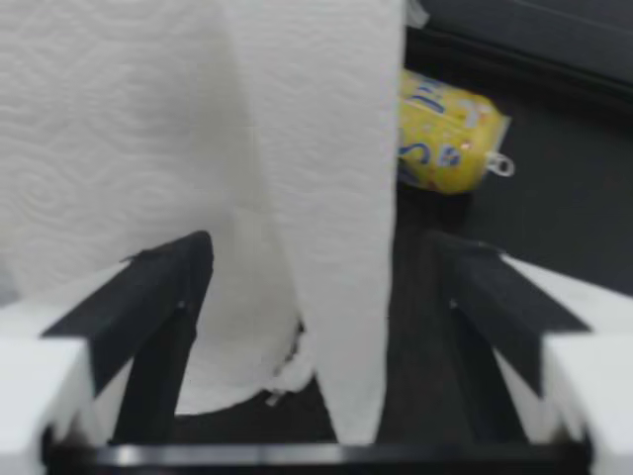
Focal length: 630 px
How far back from the lens is the can seen at (445, 129) (millimeters)? Return JSON.

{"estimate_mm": 372}

what is distance of pixel (456, 222) to the camera
[millimeters] Return JSON.

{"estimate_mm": 393}

How far does pixel (558, 96) lie from the point of view of this shot (millimeters)? Return JSON.

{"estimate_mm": 512}

For pixel (448, 423) and pixel (428, 135), which is farther from the camera? Return JSON.

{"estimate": "pixel (428, 135)"}

Is pixel (618, 158) less than 770 mm out from the lens? Return JSON.

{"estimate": true}

In three-dimensional space, how far apart are pixel (481, 202) and the can seen at (445, 129) (millimeters)? Return JSON.

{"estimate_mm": 63}

Please tell me the depth of pixel (569, 175) as seen from the camera. [millimeters] Return JSON.

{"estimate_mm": 440}

